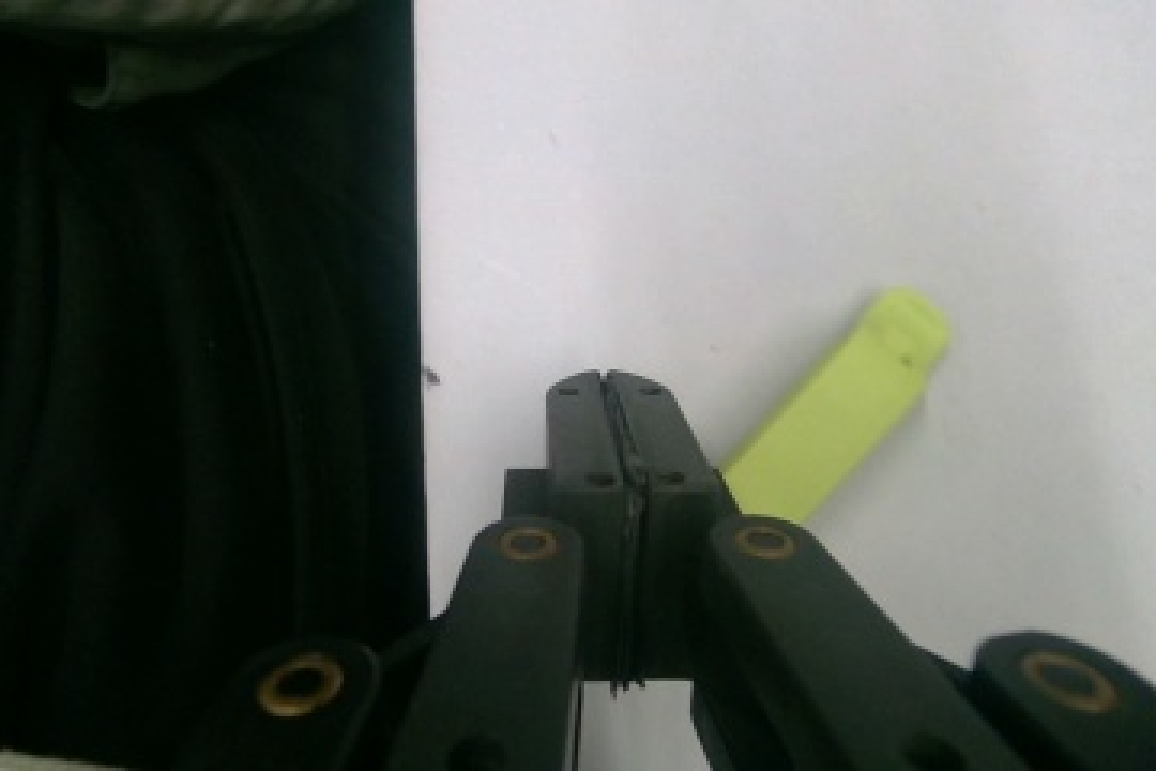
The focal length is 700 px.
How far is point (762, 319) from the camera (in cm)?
11.7
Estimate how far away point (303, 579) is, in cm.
15.4
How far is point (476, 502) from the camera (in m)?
0.116
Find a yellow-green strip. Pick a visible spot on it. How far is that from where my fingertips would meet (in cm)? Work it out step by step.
Where the fingertips would meet: pixel (596, 426), depth ~ 11.2 cm
Yellow-green strip: pixel (833, 409), depth ~ 10.9 cm
Ahead = object depth - fingertip depth = 10.9 - 11.2 = -0.3 cm
Right of the fingertips ~ 3.7 cm
Down from the fingertips ~ -0.3 cm
Distance = sqrt(ahead**2 + right**2 + down**2) = sqrt((-0.3)**2 + 3.7**2 + (-0.3)**2) = 3.7 cm
